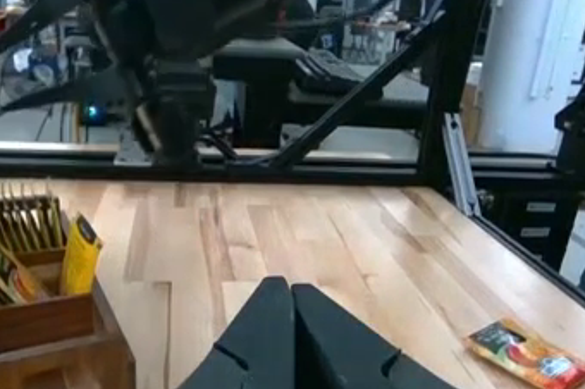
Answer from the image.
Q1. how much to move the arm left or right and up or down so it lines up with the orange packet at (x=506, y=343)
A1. right 218 millimeters, down 223 millimeters

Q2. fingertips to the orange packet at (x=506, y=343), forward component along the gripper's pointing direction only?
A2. ~321 millimeters

